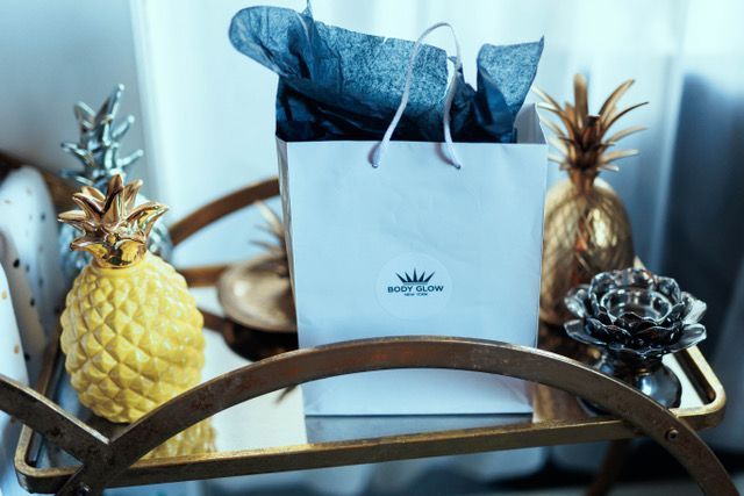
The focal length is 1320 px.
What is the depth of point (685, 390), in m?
1.108
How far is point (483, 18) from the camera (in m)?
1.323
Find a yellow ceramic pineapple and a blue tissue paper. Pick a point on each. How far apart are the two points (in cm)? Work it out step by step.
Yellow ceramic pineapple: pixel (127, 310), depth ≈ 103.1 cm
Blue tissue paper: pixel (376, 81), depth ≈ 102.3 cm
Offset across the image ≈ 26.4 cm
Depth offset = 103.1 − 102.3 = 0.8 cm
Total distance = √(offset across the image² + depth offset²) = √(26.4² + 0.8²) = 26.4 cm
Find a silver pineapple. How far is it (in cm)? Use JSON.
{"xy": [101, 171], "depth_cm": 119.4}
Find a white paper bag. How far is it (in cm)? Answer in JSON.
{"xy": [416, 257], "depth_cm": 102.8}
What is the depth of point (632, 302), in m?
1.139
